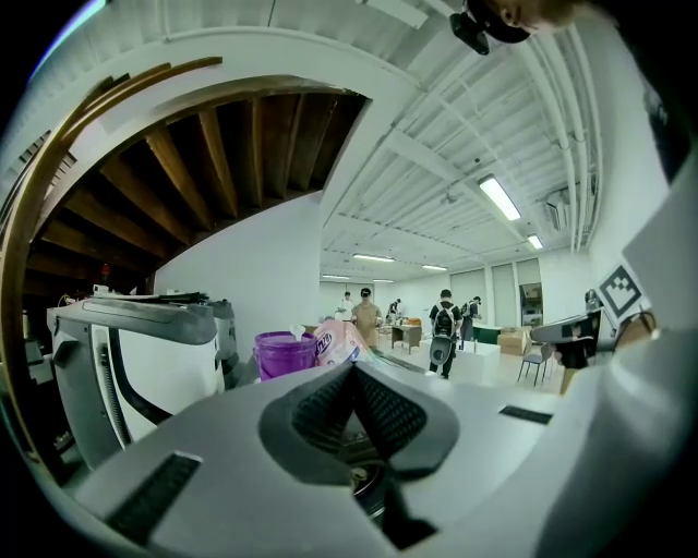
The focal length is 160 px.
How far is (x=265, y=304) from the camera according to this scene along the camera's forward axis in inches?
62.72

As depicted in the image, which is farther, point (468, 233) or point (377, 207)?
point (468, 233)

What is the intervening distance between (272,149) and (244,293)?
132.2 centimetres

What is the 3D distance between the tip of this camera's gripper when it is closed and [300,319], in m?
1.794

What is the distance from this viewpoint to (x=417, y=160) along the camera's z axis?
1.271 metres

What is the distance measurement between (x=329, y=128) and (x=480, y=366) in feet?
11.752

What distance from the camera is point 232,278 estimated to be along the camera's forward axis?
4.720ft

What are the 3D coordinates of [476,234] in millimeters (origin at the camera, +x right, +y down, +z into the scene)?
(2833, -1022, 3060)

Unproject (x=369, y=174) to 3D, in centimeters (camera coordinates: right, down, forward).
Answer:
(24.2, -127.0, 176.2)

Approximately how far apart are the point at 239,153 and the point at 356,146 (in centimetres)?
89.3

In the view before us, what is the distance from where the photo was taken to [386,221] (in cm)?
291.9

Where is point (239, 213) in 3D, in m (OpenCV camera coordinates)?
(-1.122, -0.694, 1.432)

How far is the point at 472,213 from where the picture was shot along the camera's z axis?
2.292 m

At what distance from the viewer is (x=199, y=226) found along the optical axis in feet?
3.844

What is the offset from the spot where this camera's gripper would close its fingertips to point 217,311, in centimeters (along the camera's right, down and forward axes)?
(-93.3, 16.3, 85.8)

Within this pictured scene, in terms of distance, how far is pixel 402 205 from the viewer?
2377 mm

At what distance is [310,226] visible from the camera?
1900mm

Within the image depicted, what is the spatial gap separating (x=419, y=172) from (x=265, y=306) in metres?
2.301

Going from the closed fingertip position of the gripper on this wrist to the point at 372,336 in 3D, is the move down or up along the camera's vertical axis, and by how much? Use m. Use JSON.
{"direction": "down", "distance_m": 0.807}

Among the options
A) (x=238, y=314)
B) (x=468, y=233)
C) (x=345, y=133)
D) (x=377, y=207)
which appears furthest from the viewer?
(x=468, y=233)

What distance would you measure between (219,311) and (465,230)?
4.085 m

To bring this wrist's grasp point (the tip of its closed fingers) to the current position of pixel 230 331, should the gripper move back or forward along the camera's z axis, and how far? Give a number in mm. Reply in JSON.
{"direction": "forward", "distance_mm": 985}

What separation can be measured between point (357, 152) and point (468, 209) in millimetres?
2157

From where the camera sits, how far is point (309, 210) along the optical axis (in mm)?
1889

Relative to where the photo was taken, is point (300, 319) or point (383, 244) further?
point (383, 244)

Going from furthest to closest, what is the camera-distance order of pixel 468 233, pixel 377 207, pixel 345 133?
pixel 468 233 > pixel 377 207 > pixel 345 133

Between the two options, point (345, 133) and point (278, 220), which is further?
point (278, 220)
